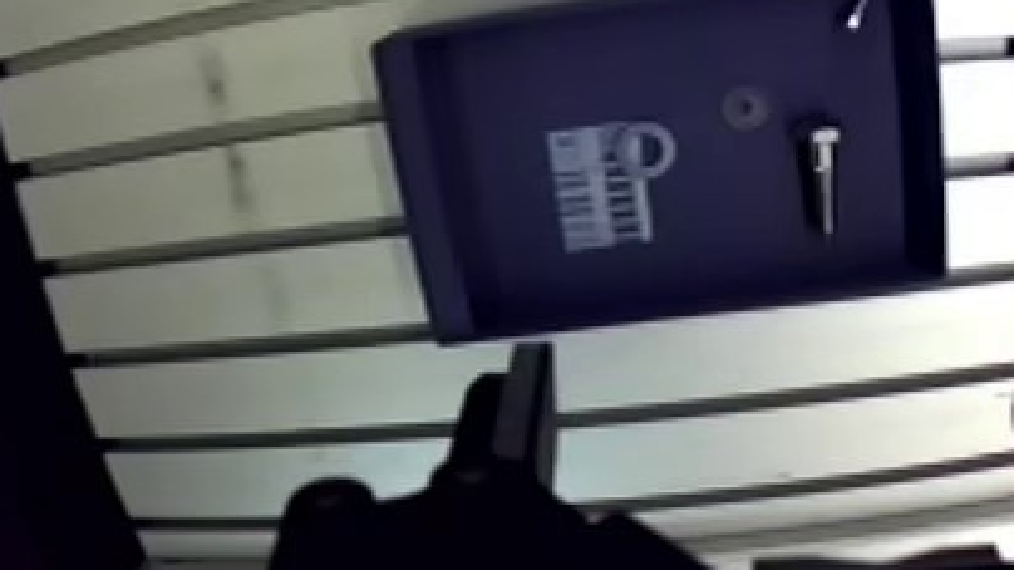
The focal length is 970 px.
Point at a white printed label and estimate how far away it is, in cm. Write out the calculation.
Pixel: (608, 156)
Opposite edges: (608, 125), (624, 242)
Size in pixels = √((624 - 608)² + (242 - 125)²) = 118 px
Physical size ≈ 4.8 cm
Distance from the camera = focal length · physical size / size in pixels = 970 · 4.8 / 118 = 39.5 cm
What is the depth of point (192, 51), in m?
0.374
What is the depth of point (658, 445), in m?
0.437
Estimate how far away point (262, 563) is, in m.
0.465
